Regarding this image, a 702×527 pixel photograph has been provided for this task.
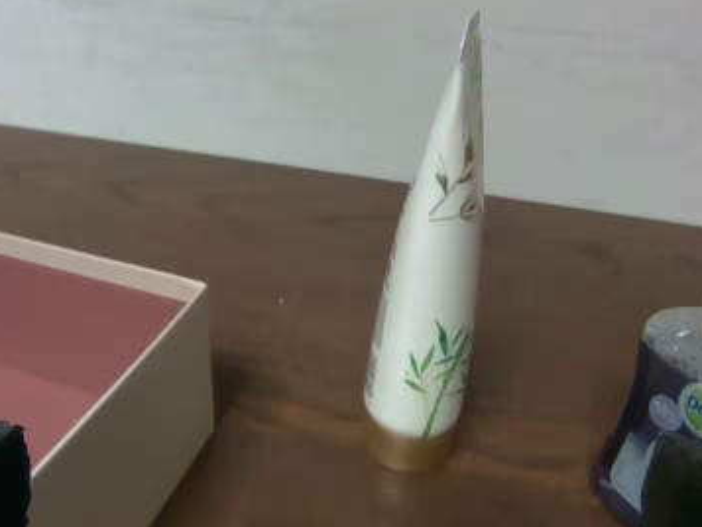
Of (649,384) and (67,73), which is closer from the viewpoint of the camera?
(649,384)

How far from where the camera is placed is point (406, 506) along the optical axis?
0.302 metres

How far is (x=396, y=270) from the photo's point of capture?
10.74 inches

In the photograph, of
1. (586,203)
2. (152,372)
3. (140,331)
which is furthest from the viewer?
(586,203)

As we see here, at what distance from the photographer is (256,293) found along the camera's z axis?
442 mm

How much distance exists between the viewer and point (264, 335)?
15.90 inches

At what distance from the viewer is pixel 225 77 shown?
0.595 m

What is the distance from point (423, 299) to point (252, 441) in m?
0.127

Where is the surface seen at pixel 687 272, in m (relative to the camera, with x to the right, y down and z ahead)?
(0.265, 0.007, 0.511)

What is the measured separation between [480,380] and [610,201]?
0.276 metres

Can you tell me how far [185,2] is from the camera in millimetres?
566

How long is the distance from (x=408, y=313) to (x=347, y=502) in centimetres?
9.9

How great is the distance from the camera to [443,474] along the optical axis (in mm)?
320

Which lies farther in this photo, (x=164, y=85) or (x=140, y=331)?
(x=164, y=85)

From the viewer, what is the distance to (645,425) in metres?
0.280

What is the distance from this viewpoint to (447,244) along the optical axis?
0.843 feet

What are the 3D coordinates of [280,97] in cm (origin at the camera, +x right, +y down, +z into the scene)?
(-6.7, -15.5, 59.1)

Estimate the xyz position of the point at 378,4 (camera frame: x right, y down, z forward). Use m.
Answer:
(0.023, -0.217, 0.530)

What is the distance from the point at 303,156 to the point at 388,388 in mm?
367

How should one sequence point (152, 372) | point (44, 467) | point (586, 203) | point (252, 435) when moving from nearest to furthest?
point (44, 467), point (152, 372), point (252, 435), point (586, 203)

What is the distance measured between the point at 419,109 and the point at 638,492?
14.62 inches

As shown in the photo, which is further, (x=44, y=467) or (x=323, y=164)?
(x=323, y=164)

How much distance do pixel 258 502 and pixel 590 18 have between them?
432 mm
